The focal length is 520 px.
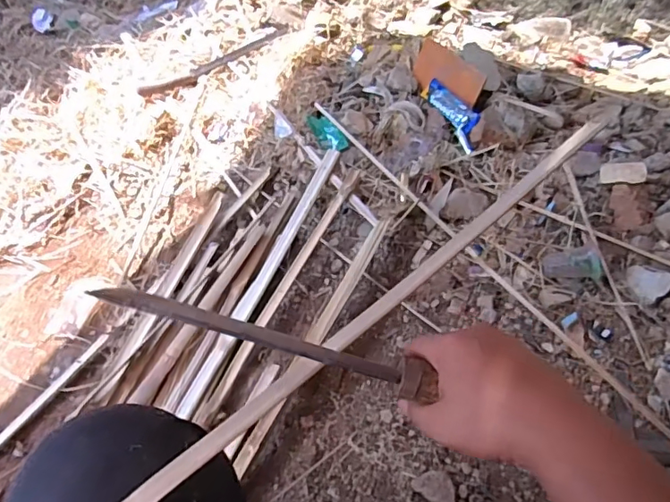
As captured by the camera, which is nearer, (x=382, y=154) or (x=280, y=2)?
(x=382, y=154)

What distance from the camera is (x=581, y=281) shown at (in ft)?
3.006

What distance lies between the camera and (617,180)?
0.946 metres

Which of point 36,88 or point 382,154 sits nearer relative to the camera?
point 382,154

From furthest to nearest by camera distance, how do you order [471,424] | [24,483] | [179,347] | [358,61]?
[358,61]
[179,347]
[24,483]
[471,424]

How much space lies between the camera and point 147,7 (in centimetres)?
153.8

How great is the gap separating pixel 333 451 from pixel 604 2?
3.935 feet

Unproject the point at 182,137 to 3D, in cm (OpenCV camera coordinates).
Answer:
(-34.4, -25.8, 120.9)

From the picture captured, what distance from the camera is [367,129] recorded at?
111.6 centimetres

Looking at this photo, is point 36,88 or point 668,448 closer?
point 668,448

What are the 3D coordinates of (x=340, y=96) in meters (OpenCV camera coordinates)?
(0.013, -0.346, 1.169)

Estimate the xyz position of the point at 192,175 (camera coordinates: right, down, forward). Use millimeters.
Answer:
(-308, -165, 1165)

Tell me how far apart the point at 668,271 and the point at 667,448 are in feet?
1.024

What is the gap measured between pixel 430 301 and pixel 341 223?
24.8 cm

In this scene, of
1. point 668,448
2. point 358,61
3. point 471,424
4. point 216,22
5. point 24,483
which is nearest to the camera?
point 471,424

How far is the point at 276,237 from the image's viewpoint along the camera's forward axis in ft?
3.313

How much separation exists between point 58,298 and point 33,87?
0.595 meters

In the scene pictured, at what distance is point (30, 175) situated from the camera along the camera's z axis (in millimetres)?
1169

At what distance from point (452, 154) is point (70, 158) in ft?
2.713

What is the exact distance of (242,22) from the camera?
1395mm

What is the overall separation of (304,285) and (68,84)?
83.7 cm

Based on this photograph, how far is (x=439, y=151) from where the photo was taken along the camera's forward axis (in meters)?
1.060

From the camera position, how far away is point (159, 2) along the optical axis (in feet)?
5.074
